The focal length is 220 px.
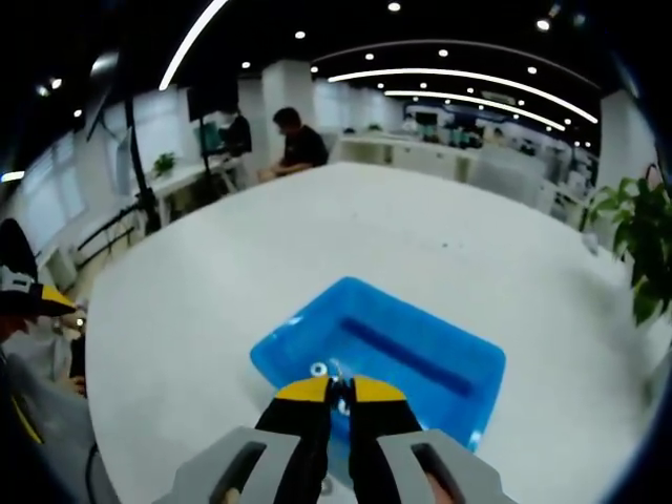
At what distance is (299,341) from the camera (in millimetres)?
191

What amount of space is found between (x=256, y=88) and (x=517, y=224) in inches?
179.72

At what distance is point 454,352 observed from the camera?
0.162 m

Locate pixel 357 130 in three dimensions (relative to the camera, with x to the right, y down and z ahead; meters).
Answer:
(0.473, -3.401, 4.804)

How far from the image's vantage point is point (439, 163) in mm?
2030

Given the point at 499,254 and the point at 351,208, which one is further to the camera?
the point at 351,208

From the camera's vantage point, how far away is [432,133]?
4.029 meters

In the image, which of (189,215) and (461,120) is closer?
(189,215)

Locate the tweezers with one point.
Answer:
[336,390]

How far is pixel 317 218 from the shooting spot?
18.42 inches

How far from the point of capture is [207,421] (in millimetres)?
141

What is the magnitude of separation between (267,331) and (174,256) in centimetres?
31.8

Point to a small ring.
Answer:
[317, 368]

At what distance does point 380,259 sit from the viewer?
33.7cm

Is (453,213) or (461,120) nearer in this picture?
(453,213)

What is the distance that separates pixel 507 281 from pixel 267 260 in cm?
39.0

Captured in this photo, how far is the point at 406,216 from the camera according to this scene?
1.529 ft

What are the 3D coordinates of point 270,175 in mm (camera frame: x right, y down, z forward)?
(-599, -802, 1782)

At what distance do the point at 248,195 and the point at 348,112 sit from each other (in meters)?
5.196
